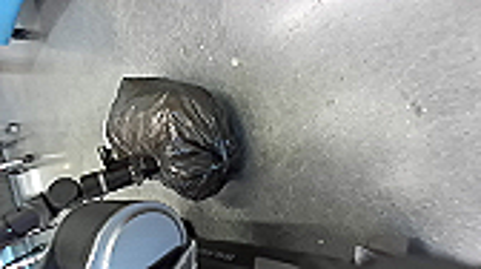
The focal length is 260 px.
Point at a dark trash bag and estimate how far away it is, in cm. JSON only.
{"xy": [170, 121], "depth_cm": 49.2}
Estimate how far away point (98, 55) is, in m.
0.976
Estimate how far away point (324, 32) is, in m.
0.449
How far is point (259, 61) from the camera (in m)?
0.537
